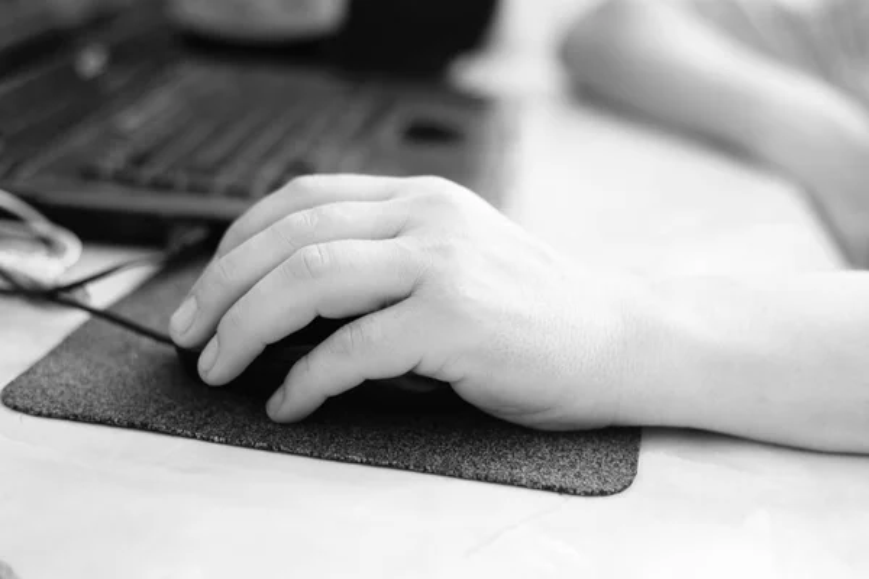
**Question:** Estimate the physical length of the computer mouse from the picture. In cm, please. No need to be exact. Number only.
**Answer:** 10

